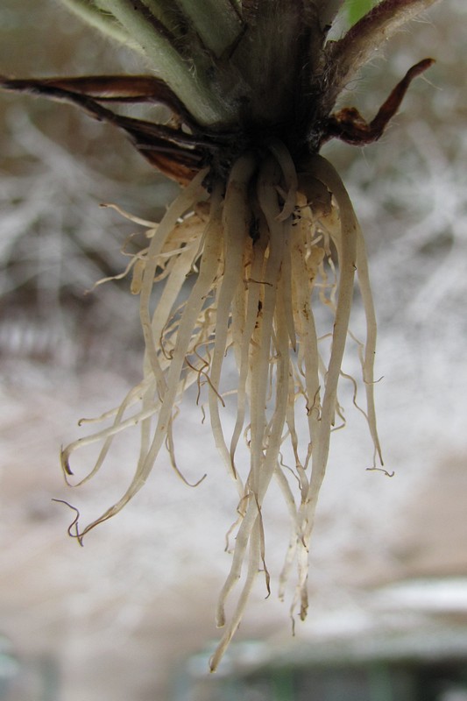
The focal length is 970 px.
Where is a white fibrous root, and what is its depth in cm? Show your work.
Pixel: (264, 334)
Edge pixels: (215, 667), (272, 141)
Size in the image = sqrt((272 - 215)^2 + (667 - 141)^2) = 529 px
Actual size ≈ 6.2 cm
Depth = focal length * actual size / size in the image = 970 * 6.2 / 529 = 11.4 cm
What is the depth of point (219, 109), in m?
0.106
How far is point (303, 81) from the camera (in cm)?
10.6
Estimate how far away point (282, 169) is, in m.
0.108
